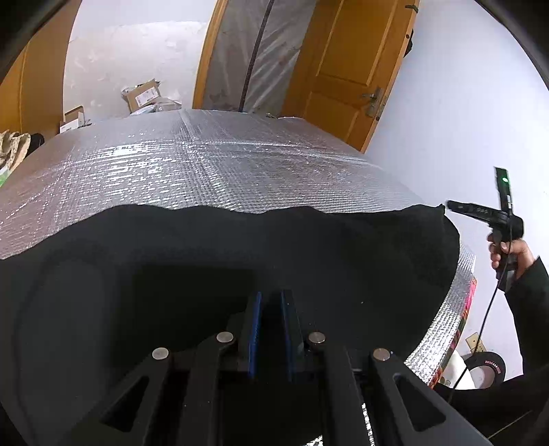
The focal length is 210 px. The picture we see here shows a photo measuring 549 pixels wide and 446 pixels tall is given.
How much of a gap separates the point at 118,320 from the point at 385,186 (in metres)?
0.460

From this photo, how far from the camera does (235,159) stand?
0.944 feet

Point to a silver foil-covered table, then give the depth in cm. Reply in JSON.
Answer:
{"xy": [206, 165], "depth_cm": 25.6}

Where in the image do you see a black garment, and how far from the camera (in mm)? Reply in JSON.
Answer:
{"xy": [309, 257], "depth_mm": 157}

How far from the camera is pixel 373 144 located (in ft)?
3.661

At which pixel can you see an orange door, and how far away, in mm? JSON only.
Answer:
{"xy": [343, 69], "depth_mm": 936}

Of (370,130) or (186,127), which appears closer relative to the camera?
(186,127)

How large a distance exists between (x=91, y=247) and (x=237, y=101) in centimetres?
180.0

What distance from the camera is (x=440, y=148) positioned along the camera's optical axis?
0.747 metres

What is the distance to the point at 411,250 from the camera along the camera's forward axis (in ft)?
0.680

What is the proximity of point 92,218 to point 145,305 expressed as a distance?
8.8 cm

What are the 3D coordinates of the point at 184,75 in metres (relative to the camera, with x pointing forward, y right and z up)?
(0.936, -0.558, 1.037)

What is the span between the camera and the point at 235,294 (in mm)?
120

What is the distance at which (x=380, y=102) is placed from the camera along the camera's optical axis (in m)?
0.800

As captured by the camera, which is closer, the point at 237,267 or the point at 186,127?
the point at 237,267

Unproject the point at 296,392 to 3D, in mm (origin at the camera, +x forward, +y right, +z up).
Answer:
(89, 13, -80)

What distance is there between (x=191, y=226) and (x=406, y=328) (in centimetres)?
18.6

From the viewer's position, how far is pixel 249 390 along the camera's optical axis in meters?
0.086

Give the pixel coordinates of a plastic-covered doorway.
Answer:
(254, 51)

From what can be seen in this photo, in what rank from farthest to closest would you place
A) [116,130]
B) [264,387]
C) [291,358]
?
[116,130], [264,387], [291,358]

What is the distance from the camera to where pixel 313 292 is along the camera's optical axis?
0.139 meters
